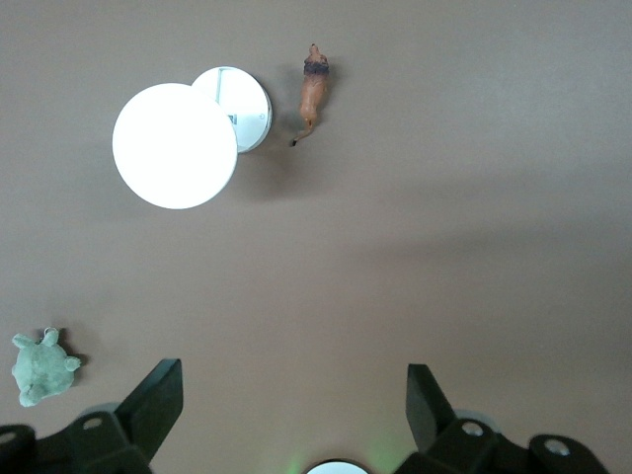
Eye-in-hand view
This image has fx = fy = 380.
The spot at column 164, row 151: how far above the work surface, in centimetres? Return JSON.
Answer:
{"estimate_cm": 22.4}
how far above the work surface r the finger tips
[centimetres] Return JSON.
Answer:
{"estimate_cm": 44.5}
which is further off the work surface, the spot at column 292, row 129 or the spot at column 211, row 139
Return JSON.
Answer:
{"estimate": "spot at column 211, row 139"}
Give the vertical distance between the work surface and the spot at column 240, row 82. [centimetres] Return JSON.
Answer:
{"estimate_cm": 3.2}
